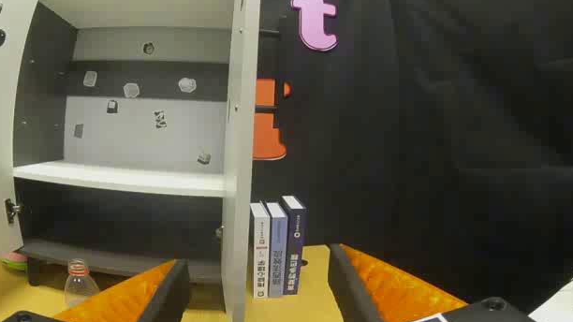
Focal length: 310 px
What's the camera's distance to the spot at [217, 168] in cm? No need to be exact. Around 87 centimeters
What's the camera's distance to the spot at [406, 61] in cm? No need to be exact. Around 115 centimeters
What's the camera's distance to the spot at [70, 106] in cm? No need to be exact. Around 71 centimeters
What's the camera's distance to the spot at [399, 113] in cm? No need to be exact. Around 120 centimeters
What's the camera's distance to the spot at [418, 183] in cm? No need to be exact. Around 116 centimeters
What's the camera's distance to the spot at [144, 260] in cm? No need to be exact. Around 62 centimeters
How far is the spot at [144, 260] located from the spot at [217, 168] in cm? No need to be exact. Around 38 centimeters
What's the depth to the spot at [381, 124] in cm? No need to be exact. Around 117 centimeters
